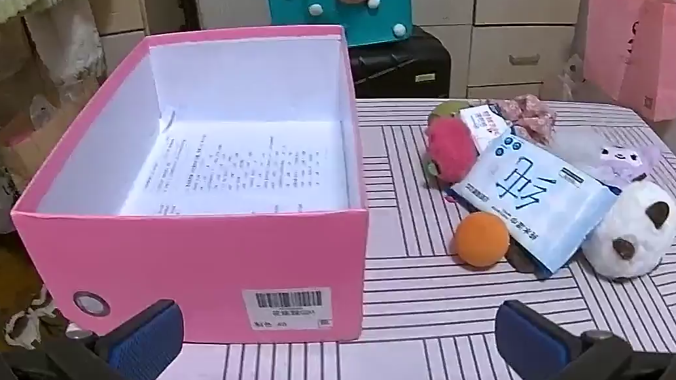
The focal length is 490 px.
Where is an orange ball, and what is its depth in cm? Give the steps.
Location: (480, 239)
Edges: (466, 263), (497, 216)
Apparent size = sqrt((497 - 466)**2 + (263 - 216)**2) = 56 px
Real size ~ 4.0 cm
Distance = focal length * real size / apparent size = 490 * 4.0 / 56 = 35.0 cm
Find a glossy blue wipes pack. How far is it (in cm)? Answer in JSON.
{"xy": [549, 204], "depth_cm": 33.7}
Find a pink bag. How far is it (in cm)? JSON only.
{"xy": [632, 57], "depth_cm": 89.9}
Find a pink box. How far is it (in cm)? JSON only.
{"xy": [207, 178], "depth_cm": 43.1}
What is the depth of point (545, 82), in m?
1.308
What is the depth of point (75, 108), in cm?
101.6
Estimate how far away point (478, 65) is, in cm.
125.9
